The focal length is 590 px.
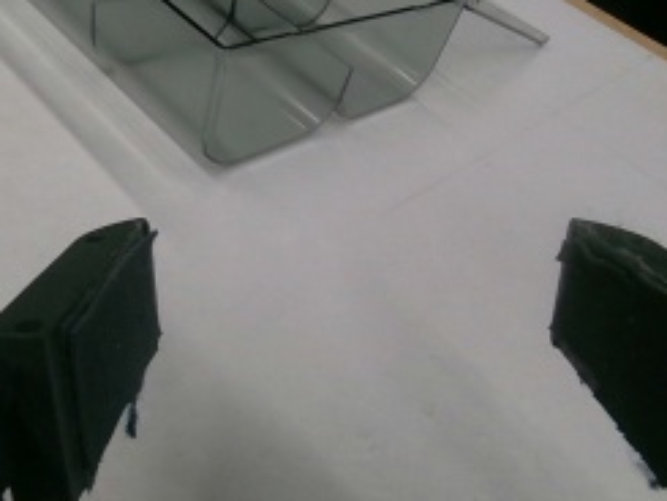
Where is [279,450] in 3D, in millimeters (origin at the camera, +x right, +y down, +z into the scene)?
(-12, 43, 128)

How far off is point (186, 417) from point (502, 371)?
0.280 feet

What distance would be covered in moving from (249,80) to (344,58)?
4.0 cm

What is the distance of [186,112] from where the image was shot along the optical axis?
0.566 ft

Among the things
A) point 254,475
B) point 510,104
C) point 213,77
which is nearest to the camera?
point 254,475

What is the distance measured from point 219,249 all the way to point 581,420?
10.7cm

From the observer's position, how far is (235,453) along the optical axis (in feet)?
0.41

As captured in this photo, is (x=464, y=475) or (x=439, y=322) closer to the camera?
(x=464, y=475)

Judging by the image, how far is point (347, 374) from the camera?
0.481 ft

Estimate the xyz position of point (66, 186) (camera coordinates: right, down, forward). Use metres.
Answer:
(-0.074, -0.018, 0.160)

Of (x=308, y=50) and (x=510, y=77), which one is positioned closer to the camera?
(x=308, y=50)

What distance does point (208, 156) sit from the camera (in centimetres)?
17.5

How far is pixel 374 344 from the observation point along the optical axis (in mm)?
156

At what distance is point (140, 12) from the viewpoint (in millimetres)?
163

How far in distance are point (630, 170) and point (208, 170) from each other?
18.9 centimetres

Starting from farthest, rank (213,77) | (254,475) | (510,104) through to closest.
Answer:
(510,104)
(213,77)
(254,475)

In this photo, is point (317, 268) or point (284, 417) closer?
point (284, 417)

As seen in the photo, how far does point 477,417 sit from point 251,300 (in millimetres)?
64

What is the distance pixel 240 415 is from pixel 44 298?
0.07m

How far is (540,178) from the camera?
0.24 metres

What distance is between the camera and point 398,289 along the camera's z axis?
6.76 inches

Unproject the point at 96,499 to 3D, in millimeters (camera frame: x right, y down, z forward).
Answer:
(-45, 47, 110)

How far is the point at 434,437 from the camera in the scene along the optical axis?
0.14m
